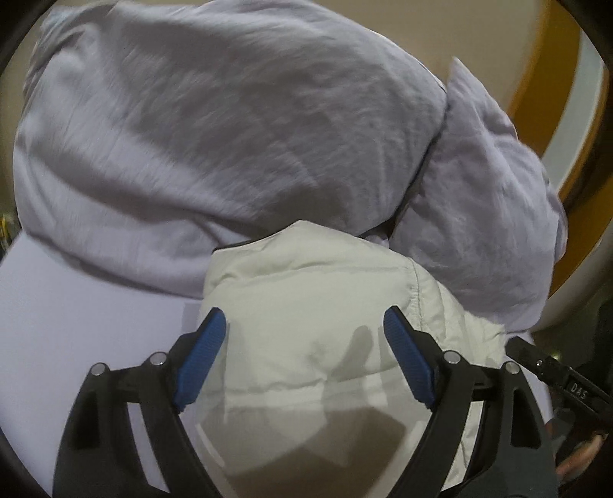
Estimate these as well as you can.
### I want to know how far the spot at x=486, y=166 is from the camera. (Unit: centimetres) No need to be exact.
20

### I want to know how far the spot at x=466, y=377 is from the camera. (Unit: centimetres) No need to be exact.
6

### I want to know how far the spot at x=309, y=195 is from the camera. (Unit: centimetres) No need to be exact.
21

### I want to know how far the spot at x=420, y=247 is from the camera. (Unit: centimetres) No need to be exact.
29

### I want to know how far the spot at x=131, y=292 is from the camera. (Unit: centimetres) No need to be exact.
22

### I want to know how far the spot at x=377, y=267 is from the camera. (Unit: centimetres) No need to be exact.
16

